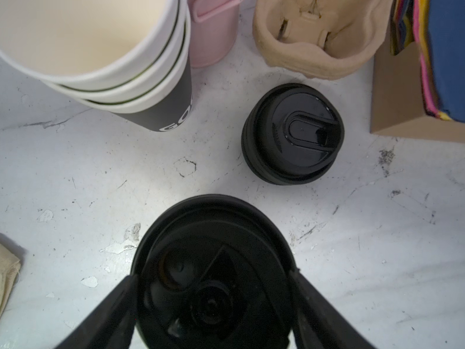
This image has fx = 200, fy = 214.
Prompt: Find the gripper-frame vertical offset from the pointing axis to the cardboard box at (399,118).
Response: 4.9 cm up

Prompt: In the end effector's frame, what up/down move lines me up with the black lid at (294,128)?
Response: 4.3 cm up

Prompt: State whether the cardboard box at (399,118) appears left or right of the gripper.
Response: Right

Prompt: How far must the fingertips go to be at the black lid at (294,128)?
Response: 13.9 cm

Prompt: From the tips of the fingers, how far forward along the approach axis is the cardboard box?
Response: 11.8 cm

